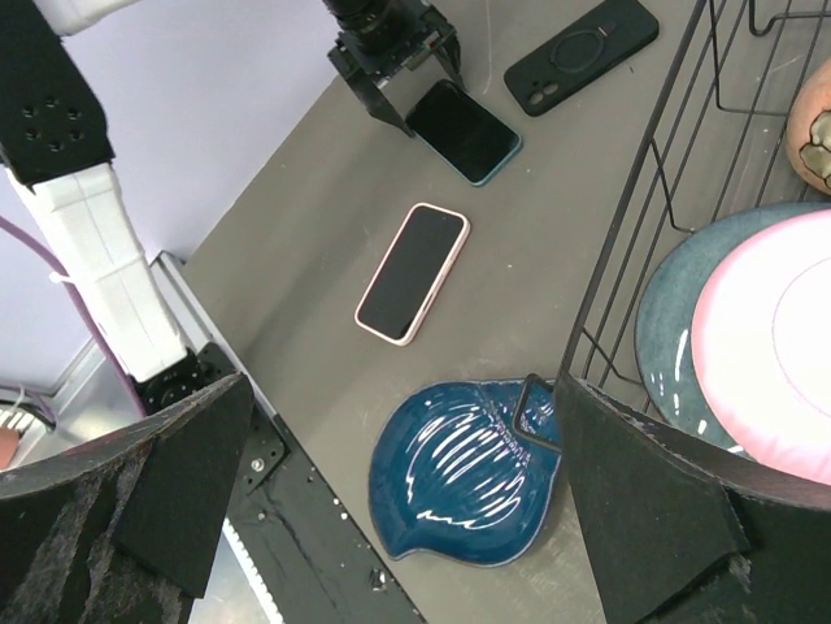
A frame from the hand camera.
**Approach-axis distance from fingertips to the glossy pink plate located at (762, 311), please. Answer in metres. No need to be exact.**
Approximately 0.13 m.

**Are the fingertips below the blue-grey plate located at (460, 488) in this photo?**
No.

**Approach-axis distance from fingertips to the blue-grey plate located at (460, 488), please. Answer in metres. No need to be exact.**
Approximately 0.08 m.

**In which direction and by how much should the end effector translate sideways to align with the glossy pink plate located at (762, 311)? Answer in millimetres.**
Right 232 mm.

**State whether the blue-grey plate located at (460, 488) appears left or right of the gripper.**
Right.

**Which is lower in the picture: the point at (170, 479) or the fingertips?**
The point at (170, 479).

